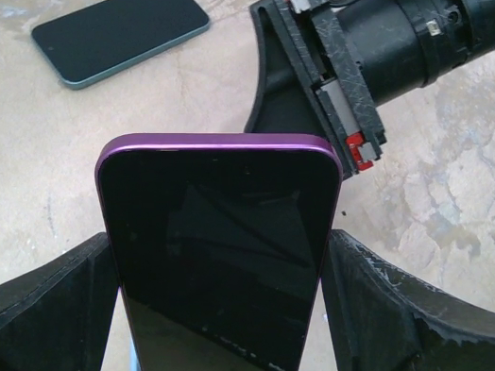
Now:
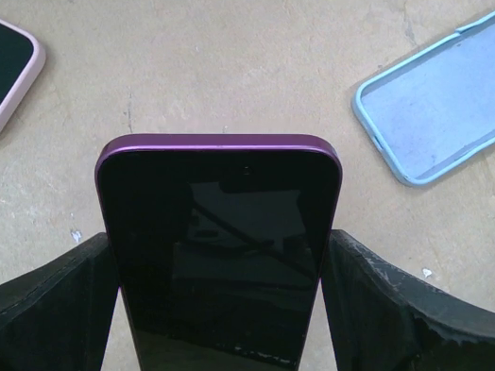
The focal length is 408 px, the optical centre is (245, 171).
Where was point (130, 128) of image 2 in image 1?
[50, 221]
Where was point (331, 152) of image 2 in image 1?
moved
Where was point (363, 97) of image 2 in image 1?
hidden
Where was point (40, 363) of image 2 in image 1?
on the gripper
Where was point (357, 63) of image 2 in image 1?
hidden
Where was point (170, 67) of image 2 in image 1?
[85, 164]
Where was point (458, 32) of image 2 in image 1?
hidden
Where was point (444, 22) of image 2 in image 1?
hidden
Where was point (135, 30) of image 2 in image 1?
[53, 136]
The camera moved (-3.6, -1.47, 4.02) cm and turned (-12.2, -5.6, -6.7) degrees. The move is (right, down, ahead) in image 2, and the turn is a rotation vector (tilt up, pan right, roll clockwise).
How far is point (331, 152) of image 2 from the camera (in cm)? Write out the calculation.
In image 1: it moved, so can't triangulate
Depth by eye ≈ 11.4 cm
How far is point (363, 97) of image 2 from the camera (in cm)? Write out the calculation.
In image 1: hidden, so can't triangulate
Depth by eye ≈ 26.9 cm
